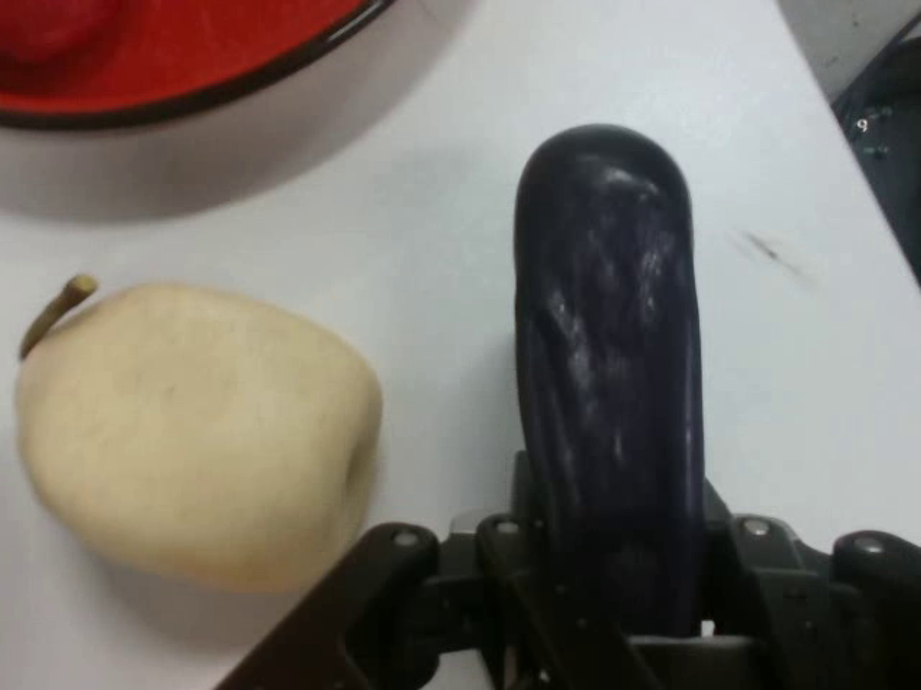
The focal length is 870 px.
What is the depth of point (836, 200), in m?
0.25
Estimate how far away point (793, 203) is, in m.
0.25
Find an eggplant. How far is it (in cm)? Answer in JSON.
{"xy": [612, 430], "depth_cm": 14.5}
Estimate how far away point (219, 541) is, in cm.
18.1
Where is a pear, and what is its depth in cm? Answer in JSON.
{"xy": [196, 430], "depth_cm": 18.3}
